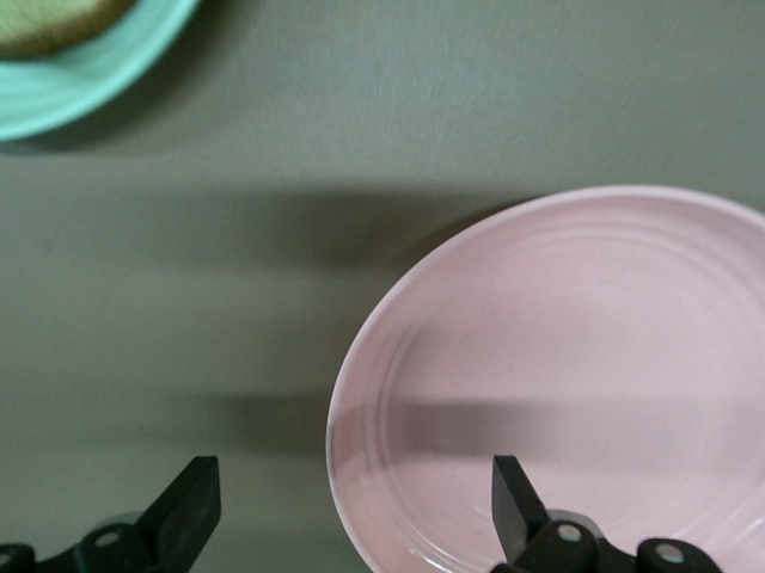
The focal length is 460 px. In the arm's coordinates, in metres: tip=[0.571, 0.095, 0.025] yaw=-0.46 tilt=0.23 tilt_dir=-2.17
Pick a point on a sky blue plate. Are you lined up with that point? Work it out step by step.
Sky blue plate: at (46, 92)
Going straight down, the gripper lands at: (361, 437)
Offset right in the picture ≈ -0.100 m
Offset up in the picture ≈ 0.127 m
Picture right, in the arm's axes = (cos(yaw), sin(yaw)) = (cos(-0.46), sin(-0.46)) = (0.896, -0.444)
Picture up, in the arm's axes = (-sin(yaw), cos(yaw)) = (0.444, 0.896)
Move = offset right × picture right + offset up × picture up = -0.100 × (0.896, -0.444) + 0.127 × (0.444, 0.896) = (-0.033, 0.158) m
Target = tip + move = (0.571, 0.095) + (-0.033, 0.158) = (0.538, 0.253) m
Length of the move = √((-0.033)² + 0.158²) = 0.161 m
Lined up (within 0.02 m)? 0.161 ≥ 0.02, so no
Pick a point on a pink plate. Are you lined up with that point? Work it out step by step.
Pink plate: at (580, 337)
Going straight down, the gripper lands at: (361, 437)
Offset right in the picture ≈ 0.085 m
Offset up in the picture ≈ 0.036 m
Picture right, in the arm's axes = (cos(yaw), sin(yaw)) = (cos(-0.46), sin(-0.46)) = (0.896, -0.444)
Picture up, in the arm's axes = (-sin(yaw), cos(yaw)) = (0.444, 0.896)
Move = offset right × picture right + offset up × picture up = 0.085 × (0.896, -0.444) + 0.036 × (0.444, 0.896) = (0.092, -0.005) m
Target = tip + move = (0.571, 0.095) + (0.092, -0.005) = (0.663, 0.090) m
Length of the move = √(0.092² + (-0.005)²) = 0.092 m
Lined up (within 0.02 m)? 0.092 ≥ 0.02, so no
